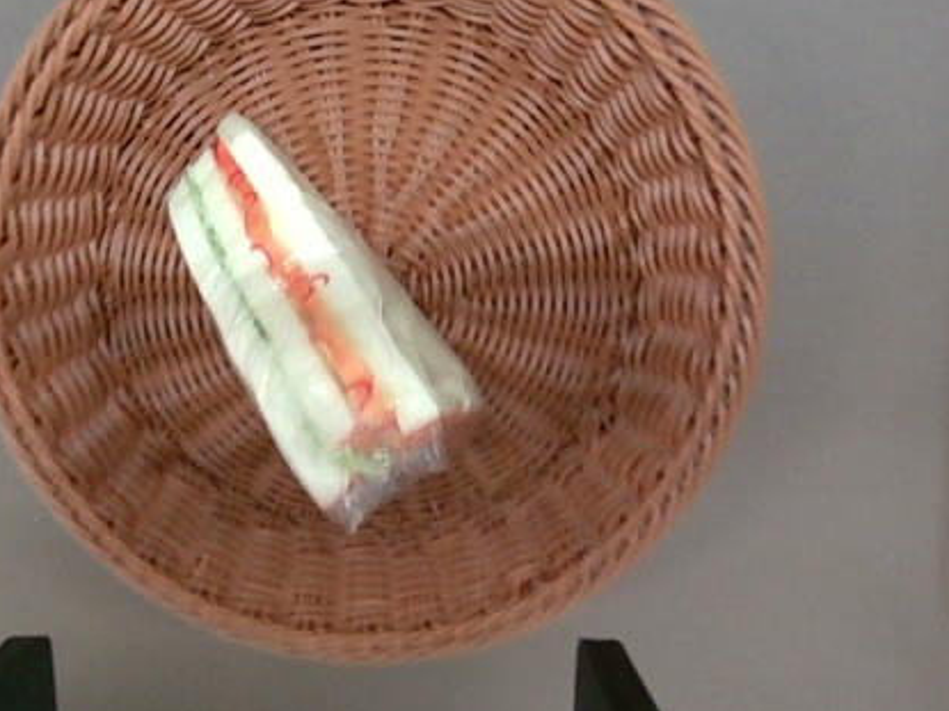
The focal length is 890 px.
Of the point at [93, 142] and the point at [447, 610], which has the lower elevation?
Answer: the point at [93, 142]
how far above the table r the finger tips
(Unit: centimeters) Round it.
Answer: 23 centimeters
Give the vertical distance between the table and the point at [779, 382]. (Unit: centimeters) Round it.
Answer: 0 centimeters
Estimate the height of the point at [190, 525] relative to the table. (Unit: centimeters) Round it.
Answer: 3 centimeters
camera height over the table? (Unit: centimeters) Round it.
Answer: 37 centimeters
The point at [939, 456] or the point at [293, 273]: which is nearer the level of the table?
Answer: the point at [939, 456]
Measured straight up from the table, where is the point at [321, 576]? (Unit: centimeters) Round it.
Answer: 3 centimeters
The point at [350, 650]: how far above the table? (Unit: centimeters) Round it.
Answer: 5 centimeters
